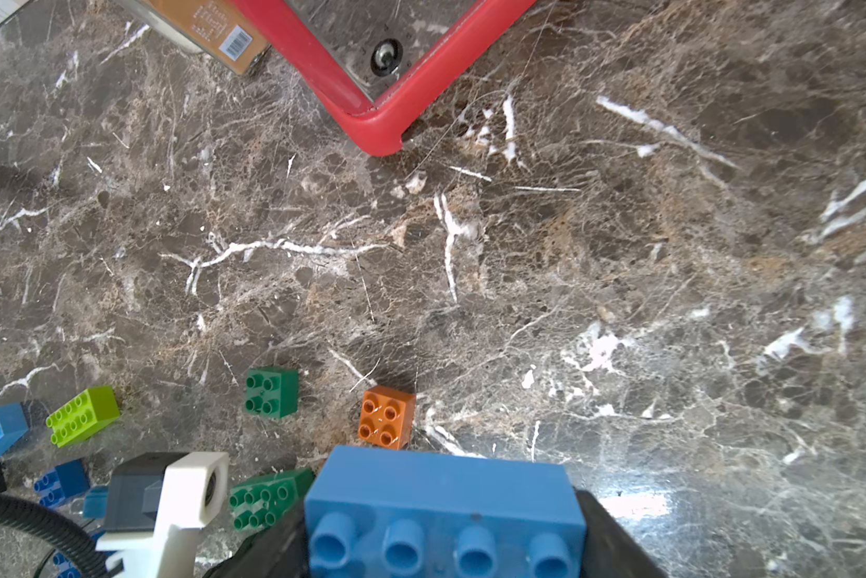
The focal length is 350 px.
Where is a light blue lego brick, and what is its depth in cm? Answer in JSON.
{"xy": [447, 540], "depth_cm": 7.9}
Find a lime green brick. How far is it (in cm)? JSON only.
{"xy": [88, 412], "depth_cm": 32.4}
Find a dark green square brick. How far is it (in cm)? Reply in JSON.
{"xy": [269, 386], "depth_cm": 26.5}
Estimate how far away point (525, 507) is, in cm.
8.0
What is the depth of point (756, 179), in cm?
19.2
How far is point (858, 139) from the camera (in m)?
0.180
